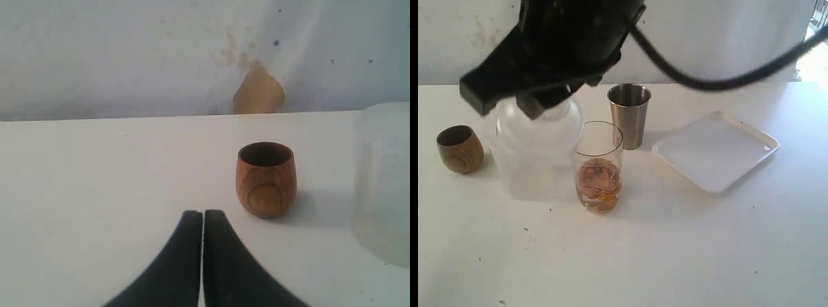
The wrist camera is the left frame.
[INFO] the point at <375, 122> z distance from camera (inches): 26
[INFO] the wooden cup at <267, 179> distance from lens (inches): 15
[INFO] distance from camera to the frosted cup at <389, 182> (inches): 18
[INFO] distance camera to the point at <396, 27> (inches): 26
